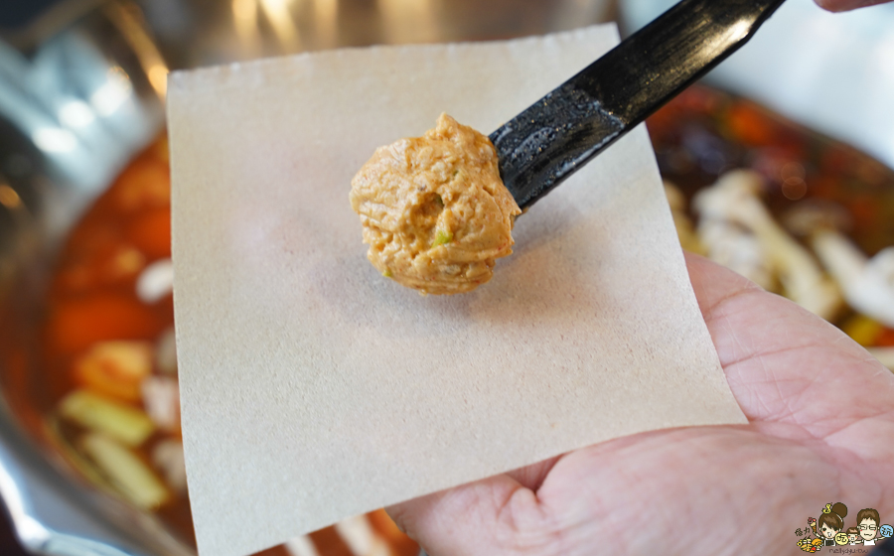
Which is the far one, the surface at x=651, y=224 or the shimeji mushroom at x=765, y=235? The shimeji mushroom at x=765, y=235
Who's closer to the camera, the surface at x=869, y=333 or the surface at x=660, y=426? The surface at x=660, y=426
Find the distance between the shimeji mushroom at x=765, y=235 and the surface at x=651, y=224. 9.7 centimeters
